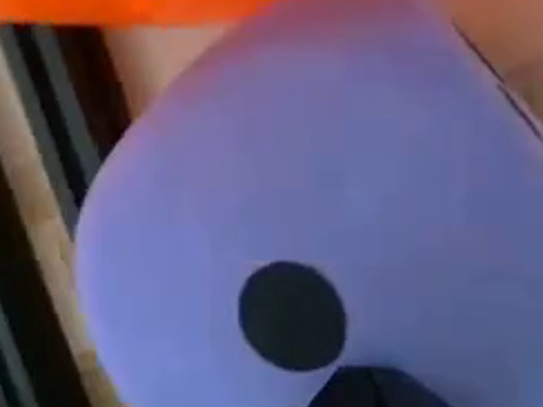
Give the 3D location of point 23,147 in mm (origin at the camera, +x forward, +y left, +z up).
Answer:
(194, 64, 14)

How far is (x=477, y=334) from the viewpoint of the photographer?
3.85 inches

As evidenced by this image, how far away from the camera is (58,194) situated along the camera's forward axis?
18.4 cm

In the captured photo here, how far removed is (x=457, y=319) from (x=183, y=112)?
0.164 ft

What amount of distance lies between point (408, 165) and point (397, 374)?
29 millimetres

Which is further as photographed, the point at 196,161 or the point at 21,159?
the point at 21,159

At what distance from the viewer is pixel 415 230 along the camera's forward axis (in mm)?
99

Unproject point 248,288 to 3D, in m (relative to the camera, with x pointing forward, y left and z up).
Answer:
(0.105, 0.003, -0.012)

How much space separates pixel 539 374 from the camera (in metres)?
0.10

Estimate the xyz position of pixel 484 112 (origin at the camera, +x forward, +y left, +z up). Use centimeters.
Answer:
(10.1, -3.0, 1.3)

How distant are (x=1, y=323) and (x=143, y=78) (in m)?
0.07

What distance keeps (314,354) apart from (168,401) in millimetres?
25

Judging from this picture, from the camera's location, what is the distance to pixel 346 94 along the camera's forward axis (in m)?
0.10

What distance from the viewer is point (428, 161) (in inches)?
3.91

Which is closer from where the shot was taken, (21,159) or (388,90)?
(388,90)

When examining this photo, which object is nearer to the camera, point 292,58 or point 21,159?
point 292,58

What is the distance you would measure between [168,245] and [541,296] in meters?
0.06

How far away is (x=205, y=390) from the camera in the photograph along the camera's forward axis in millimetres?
107

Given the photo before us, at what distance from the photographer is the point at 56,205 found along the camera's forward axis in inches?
7.43

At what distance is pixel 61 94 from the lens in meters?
0.18
